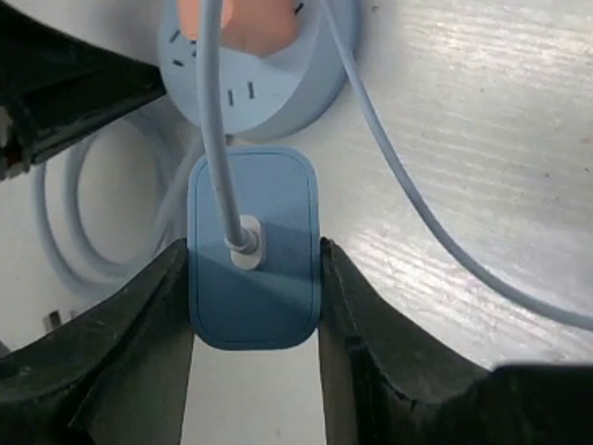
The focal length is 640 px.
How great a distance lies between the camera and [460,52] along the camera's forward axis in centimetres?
25.1

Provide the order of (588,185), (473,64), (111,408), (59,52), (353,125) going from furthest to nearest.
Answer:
(59,52) > (353,125) > (473,64) > (588,185) > (111,408)

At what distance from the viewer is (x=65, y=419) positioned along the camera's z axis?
65 millimetres

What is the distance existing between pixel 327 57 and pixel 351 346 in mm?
202

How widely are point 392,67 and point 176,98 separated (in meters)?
0.11

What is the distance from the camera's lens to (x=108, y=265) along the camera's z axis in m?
0.39

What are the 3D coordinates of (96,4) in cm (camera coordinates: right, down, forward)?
(-12.7, -13.9, 39.3)

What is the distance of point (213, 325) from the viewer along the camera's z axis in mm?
132

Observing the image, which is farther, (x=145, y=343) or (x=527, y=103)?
(x=527, y=103)

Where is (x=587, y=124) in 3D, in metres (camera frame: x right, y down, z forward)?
(0.102, -0.035, 0.225)

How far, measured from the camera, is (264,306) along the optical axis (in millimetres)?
131

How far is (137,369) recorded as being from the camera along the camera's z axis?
9.3cm

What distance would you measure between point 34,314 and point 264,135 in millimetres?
247

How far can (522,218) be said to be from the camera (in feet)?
0.79

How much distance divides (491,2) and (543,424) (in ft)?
0.78

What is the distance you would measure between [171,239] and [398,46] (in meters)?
0.17

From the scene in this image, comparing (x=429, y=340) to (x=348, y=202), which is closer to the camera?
(x=429, y=340)

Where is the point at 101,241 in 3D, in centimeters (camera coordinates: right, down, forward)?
(-12.2, 1.1, 39.7)

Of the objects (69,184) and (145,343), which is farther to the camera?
(69,184)

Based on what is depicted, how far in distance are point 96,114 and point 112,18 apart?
0.11 m

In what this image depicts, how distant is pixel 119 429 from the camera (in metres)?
0.09

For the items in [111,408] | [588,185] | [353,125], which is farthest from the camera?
[353,125]

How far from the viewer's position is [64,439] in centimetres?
6.4
